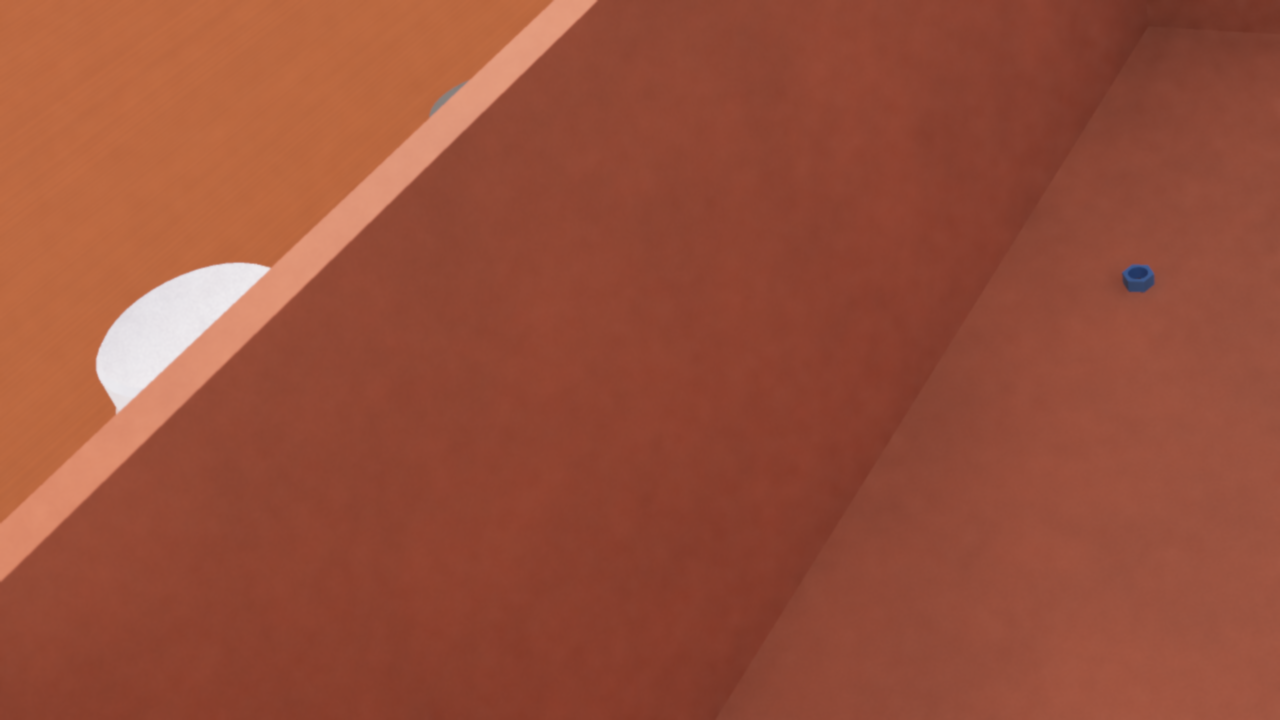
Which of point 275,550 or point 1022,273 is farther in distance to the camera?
point 1022,273

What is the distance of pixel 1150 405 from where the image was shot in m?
0.531

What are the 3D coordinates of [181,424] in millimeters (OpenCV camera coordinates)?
(-81, 11, 285)

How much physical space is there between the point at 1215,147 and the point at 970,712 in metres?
0.283

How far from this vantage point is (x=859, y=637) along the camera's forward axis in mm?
486

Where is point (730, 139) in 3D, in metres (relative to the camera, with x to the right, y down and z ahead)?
(0.024, -0.058, 0.425)

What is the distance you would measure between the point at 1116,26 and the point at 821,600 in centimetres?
30.8

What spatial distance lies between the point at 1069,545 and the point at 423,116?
66.7 cm

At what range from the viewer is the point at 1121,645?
461 millimetres

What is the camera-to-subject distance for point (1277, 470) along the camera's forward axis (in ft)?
1.628

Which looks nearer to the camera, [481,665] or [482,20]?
[481,665]

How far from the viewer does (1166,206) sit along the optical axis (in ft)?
1.994

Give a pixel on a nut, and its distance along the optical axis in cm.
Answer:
(1138,273), 57.9 cm

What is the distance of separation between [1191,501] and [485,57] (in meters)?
0.708

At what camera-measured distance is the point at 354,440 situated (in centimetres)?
32.3

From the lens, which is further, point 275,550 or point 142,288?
point 142,288

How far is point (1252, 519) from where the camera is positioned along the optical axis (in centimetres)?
48.4

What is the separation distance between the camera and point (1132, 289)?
1.885 ft
